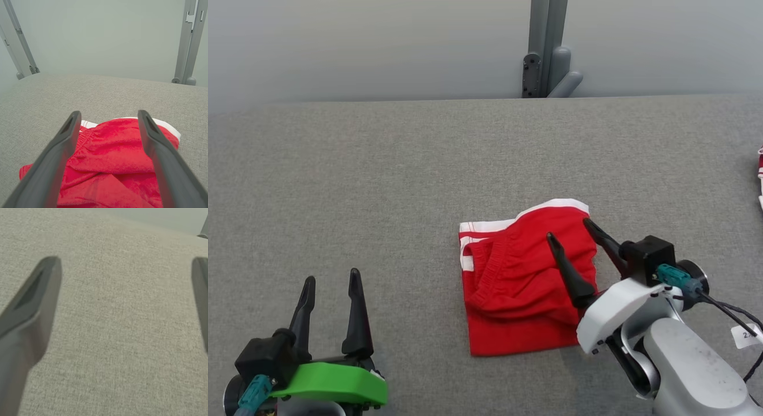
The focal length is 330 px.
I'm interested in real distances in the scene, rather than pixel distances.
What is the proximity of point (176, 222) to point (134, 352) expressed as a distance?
539mm

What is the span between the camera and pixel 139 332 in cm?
27.2

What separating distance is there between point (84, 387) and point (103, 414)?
0.02m

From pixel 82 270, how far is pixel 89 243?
53 mm

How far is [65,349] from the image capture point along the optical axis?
9.64 inches

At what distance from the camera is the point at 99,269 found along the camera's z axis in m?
0.32

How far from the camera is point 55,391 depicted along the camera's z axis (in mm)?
221

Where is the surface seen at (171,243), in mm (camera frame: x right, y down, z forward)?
(87, -86, 403)

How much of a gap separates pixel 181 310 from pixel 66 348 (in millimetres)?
116

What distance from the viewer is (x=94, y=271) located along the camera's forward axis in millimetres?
319

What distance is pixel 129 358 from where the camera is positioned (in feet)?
0.82

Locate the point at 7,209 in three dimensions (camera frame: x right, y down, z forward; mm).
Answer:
(-114, -120, 373)

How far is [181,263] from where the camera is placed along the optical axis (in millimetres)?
369

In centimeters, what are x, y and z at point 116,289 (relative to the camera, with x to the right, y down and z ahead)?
(1.3, -2.1, 30.4)

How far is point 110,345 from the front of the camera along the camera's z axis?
0.842 feet

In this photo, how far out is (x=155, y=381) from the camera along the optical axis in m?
0.24

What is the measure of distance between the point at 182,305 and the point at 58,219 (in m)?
0.18
